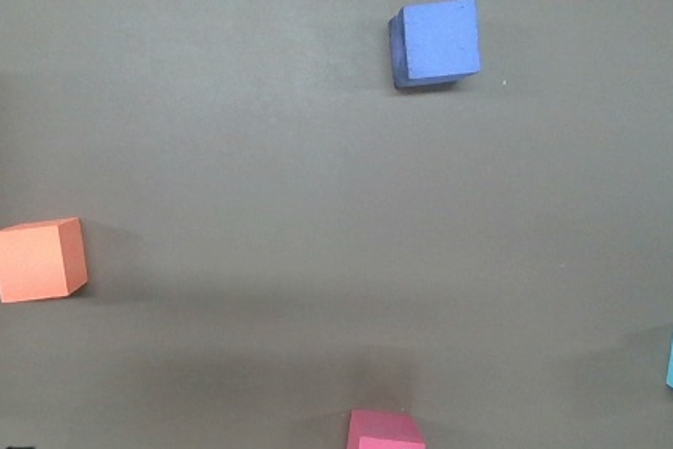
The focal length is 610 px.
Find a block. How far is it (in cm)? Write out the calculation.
Location: (41, 254)
Edge pixels: (34, 222), (45, 298)
Size in the image = √((45 - 34)² + (298 - 222)²) = 77 px
Actual size ≈ 6.6 cm
Depth = focal length · actual size / size in the image = 610 · 6.6 / 77 = 52.3 cm
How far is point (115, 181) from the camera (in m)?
0.571
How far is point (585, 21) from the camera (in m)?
0.543
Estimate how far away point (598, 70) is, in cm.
54.9
